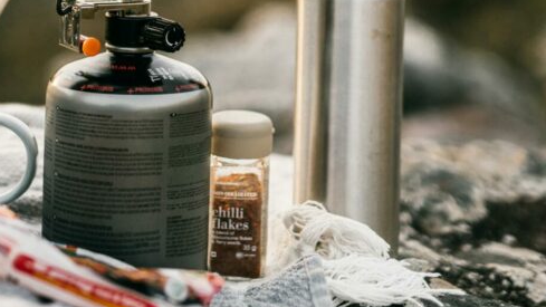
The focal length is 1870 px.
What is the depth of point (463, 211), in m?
1.50
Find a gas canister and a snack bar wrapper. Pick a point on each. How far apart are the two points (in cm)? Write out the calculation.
Gas canister: at (130, 149), depth ≈ 116.7 cm
Snack bar wrapper: at (92, 280), depth ≈ 109.1 cm
Difference in the image plane ≈ 6.9 cm
Depth difference = 116.7 - 109.1 = 7.6 cm
Straight-line distance = √(difference in the image plane² + depth difference²) = √(6.9² + 7.6²) = 10.3 cm
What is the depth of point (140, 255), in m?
1.17
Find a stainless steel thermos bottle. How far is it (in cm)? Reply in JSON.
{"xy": [352, 59], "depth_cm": 132.1}
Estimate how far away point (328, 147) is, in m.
1.32
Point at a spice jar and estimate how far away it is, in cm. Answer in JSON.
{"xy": [239, 191], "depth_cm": 126.2}
